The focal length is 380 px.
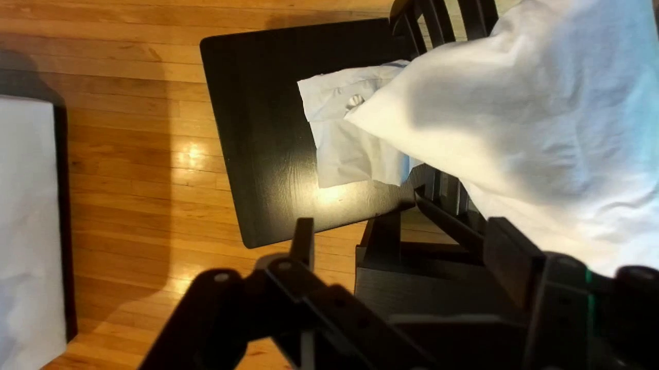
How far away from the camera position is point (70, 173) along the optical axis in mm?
1515

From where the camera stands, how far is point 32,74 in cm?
145.9

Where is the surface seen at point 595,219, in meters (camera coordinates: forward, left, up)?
(0.265, -0.185, -0.023)

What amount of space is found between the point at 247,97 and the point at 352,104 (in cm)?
25.1

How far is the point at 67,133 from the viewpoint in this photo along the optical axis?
148.4cm

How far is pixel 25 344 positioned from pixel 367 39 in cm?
160.3

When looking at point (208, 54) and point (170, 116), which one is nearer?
point (208, 54)

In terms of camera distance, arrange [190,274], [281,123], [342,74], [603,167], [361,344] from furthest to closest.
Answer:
1. [190,274]
2. [281,123]
3. [342,74]
4. [603,167]
5. [361,344]

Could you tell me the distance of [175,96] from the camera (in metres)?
1.37

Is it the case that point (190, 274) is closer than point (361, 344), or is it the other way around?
point (361, 344)

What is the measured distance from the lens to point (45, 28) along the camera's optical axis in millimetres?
1415

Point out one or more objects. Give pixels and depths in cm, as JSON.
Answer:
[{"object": "chair seat", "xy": [257, 128], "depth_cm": 85.9}]

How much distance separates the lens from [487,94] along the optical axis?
26.4 centimetres

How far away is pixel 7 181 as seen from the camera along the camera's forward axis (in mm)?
1231

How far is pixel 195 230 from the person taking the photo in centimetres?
147.8

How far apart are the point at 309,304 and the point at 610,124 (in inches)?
10.43

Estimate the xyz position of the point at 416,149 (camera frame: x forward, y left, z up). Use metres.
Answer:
(0.299, -0.067, 0.030)

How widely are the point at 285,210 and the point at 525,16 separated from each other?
0.69m
